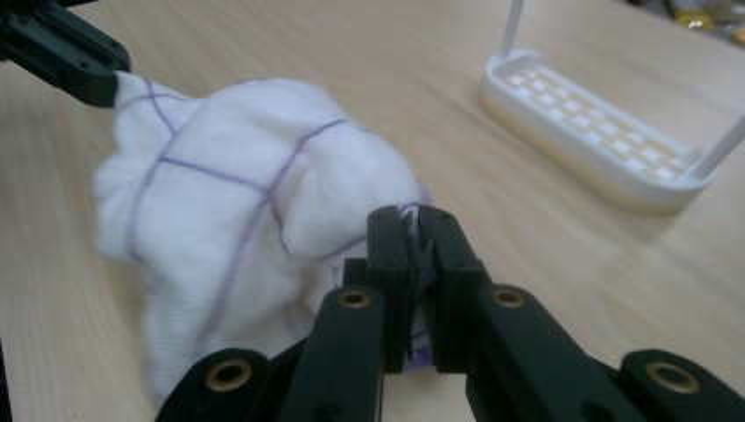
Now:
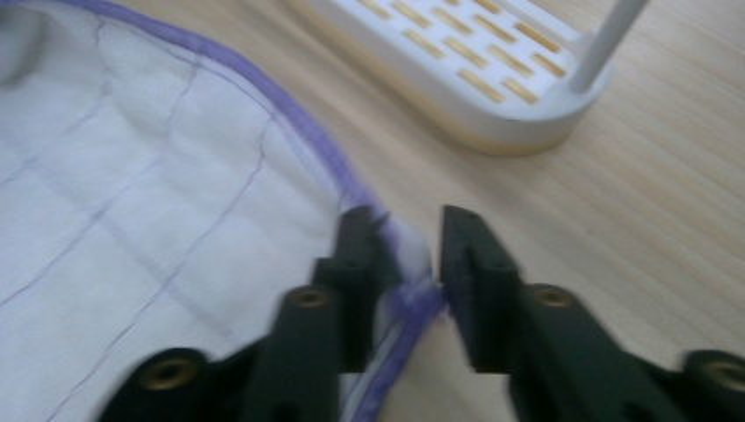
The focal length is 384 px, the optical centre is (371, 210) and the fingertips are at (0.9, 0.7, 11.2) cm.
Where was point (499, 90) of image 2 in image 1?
[641, 173]
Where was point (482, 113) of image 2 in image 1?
[637, 180]
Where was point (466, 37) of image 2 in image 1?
[612, 143]
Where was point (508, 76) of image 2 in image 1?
[644, 167]
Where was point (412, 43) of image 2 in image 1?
[576, 131]
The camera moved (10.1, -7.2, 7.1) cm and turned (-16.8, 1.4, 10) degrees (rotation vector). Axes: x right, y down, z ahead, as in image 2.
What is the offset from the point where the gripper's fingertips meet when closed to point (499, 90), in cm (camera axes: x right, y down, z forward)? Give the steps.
In image 1: (641, 173)
Lens distortion: small
With the camera's turn undone = (641, 173) rotated by (16.8, -1.4, -10) degrees = (630, 4)
Shift in x = 630 - 499 = 131 px
Pixels from centre = 630 - 371 = 259 px
Depth = (focal length * move right - pixels from centre * move ahead) / shift = (384 * 10.1 - 259 * 7.1) / 131 = (3878.4 - 1838.9) / 131 = 2039.5 / 131 = 15.6 cm
Right of the camera = (x - centre x) * depth / focal length = (499 - 371) * 15.6 / 384 = 5.2 cm
Down from the camera = (y - centre y) * depth / focal length = (90 - 210) * 15.6 / 384 = -4.9 cm
Offset = (right, down, depth) - fingertips = (5.2, -4.9, 15.6) - (0.9, 0.7, 11.2) = (4.3, -5.6, 4.4) cm
If I closed now, would that point be between the fingertips? no
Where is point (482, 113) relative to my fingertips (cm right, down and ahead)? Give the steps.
In image 1: (637, 180)
Lens distortion: small
With the camera's turn undone = (637, 180) rotated by (16.8, -1.4, -10) degrees = (626, 13)
Shift in x = 626 - 482 = 144 px
Pixels from centre = 626 - 371 = 255 px
Depth = (focal length * move right - pixels from centre * move ahead) / shift = (384 * 10.1 - 255 * 7.1) / 144 = (3878.4 - 1810.5) / 144 = 2067.9 / 144 = 14.4 cm
Right of the camera = (x - centre x) * depth / focal length = (482 - 371) * 14.4 / 384 = 4.2 cm
Down from the camera = (y - centre y) * depth / focal length = (113 - 210) * 14.4 / 384 = -3.6 cm
Offset = (right, down, depth) - fingertips = (4.2, -3.6, 14.4) - (0.9, 0.7, 11.2) = (3.3, -4.3, 3.2) cm
If I closed now, would that point be between the fingertips? no
